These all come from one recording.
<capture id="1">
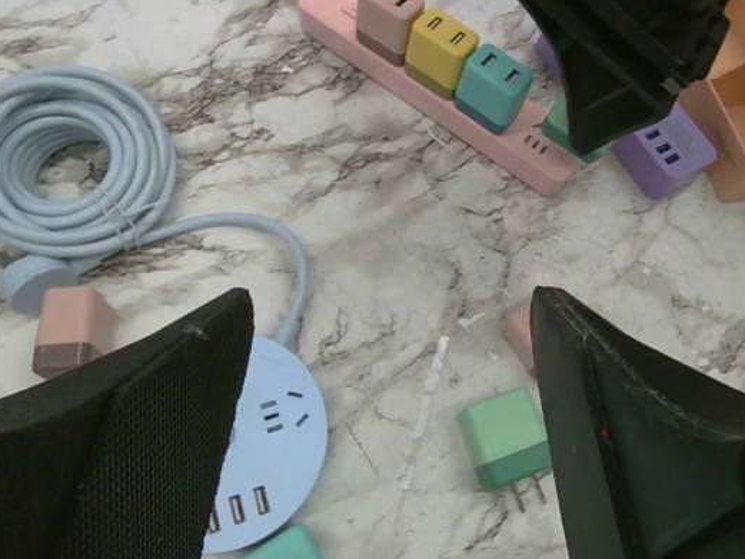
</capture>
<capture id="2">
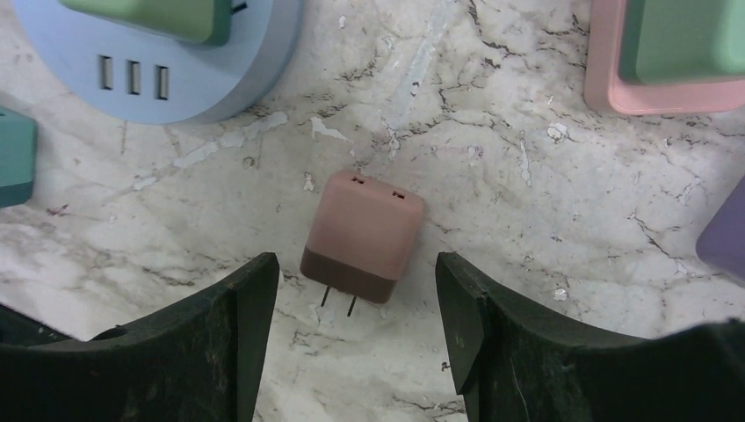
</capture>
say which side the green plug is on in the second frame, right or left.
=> Left
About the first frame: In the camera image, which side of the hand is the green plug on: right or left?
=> Right
